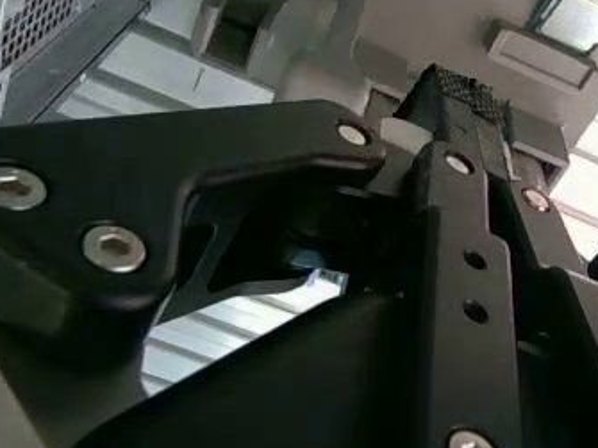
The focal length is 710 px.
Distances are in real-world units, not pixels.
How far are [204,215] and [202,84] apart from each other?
321 mm

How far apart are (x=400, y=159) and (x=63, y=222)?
68 mm

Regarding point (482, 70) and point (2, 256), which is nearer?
point (2, 256)

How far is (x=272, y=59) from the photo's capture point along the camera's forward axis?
37.6cm

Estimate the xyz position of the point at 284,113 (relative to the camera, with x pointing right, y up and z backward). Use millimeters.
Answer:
(-2, 18, -117)

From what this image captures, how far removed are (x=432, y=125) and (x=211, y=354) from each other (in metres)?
0.420

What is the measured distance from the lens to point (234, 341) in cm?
53.0

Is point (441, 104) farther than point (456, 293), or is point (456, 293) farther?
point (441, 104)

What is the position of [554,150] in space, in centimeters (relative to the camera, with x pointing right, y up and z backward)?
(13.1, 3.7, -34.8)

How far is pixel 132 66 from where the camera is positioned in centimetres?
40.6

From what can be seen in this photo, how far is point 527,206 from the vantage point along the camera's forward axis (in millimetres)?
127

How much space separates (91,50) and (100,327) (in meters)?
0.270

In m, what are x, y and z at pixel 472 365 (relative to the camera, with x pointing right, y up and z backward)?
(0.019, -0.015, -0.077)

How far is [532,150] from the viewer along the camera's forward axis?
34.4cm

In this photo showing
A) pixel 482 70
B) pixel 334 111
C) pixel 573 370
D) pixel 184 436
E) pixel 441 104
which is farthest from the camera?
pixel 482 70

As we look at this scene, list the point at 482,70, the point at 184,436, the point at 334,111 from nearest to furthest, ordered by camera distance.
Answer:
the point at 184,436
the point at 334,111
the point at 482,70

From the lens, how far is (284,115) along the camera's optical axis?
0.116 meters

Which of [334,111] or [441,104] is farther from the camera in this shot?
[441,104]

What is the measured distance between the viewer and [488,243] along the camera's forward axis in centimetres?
10.2

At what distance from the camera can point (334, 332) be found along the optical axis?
0.086 metres

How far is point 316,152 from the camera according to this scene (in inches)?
4.35

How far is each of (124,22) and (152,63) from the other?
0.055 metres

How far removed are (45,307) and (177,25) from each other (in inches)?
13.19
